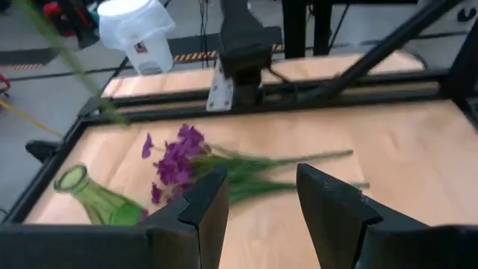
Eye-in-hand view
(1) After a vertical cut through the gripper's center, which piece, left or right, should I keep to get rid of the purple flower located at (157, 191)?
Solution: Right.
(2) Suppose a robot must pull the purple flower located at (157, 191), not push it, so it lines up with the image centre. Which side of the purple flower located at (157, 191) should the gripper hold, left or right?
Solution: Right.
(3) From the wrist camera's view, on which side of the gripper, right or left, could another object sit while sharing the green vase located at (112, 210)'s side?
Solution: Left.
